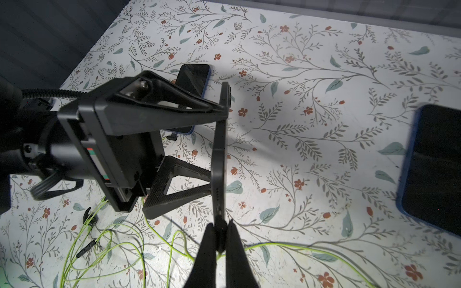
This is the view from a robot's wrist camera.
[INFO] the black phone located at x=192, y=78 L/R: left
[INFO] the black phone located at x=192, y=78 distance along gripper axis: 284 mm
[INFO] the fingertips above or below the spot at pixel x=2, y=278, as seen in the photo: above
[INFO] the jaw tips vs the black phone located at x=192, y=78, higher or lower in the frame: lower
